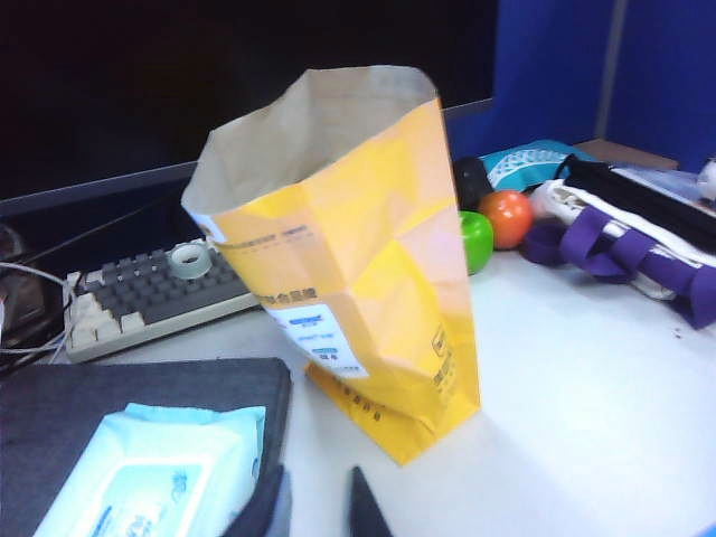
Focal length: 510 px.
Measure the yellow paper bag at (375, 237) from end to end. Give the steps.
Real size ≈ 26.3 cm
Edges: (276, 102), (477, 374)
Size in pixels = √((477 − 276)² + (374 − 102)²) = 338 px
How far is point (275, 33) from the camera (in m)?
0.52
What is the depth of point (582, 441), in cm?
41.1
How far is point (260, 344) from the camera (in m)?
0.55
